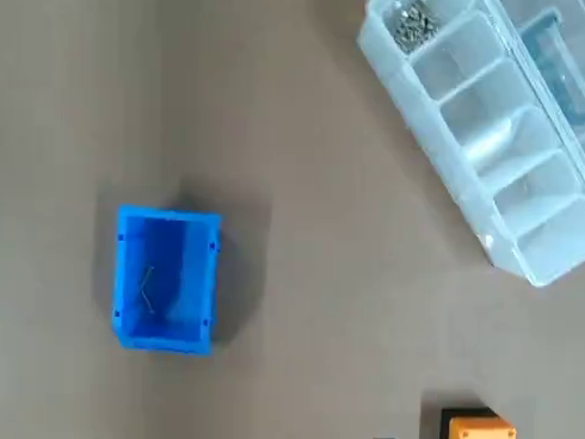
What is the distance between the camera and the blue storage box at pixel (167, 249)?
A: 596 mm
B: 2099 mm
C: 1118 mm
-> A
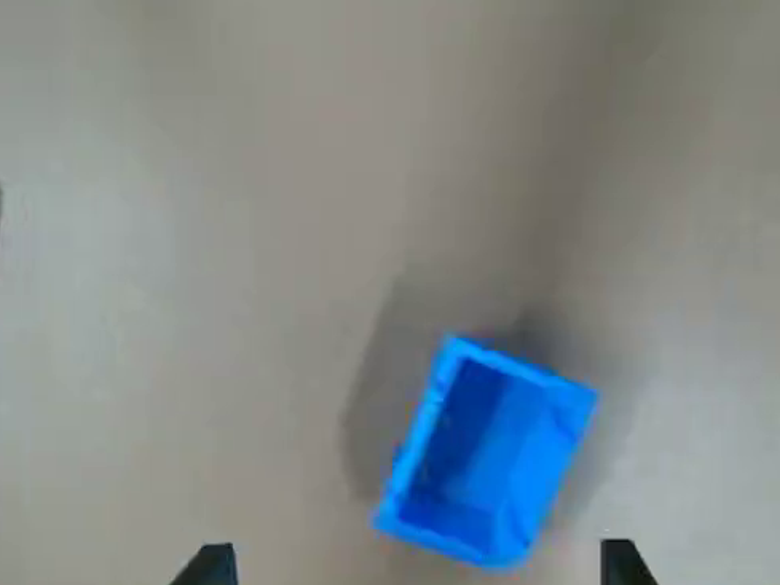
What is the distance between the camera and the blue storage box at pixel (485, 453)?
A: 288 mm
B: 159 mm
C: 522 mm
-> C
